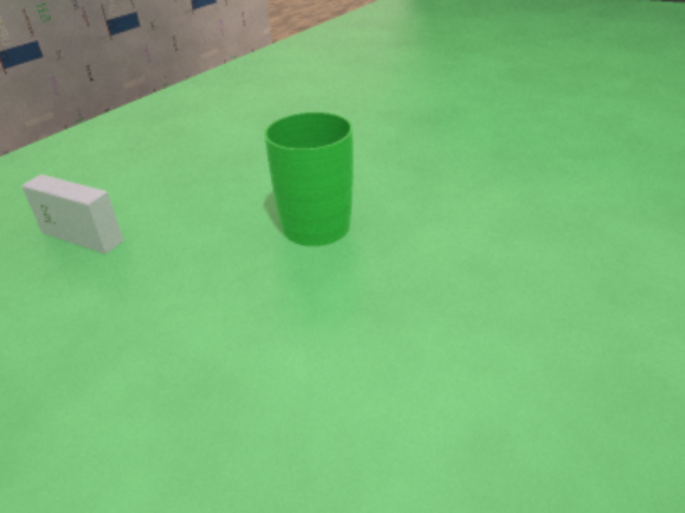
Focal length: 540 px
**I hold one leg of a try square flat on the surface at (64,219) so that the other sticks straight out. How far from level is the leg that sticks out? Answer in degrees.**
0

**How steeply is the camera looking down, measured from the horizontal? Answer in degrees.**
38

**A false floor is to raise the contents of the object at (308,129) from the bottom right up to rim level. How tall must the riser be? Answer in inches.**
2.3

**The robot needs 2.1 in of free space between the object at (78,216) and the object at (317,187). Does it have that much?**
Yes.

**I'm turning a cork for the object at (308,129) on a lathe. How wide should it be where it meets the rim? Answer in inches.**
1.8

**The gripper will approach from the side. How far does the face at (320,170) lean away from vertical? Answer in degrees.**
1

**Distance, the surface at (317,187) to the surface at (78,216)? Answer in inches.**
5.4

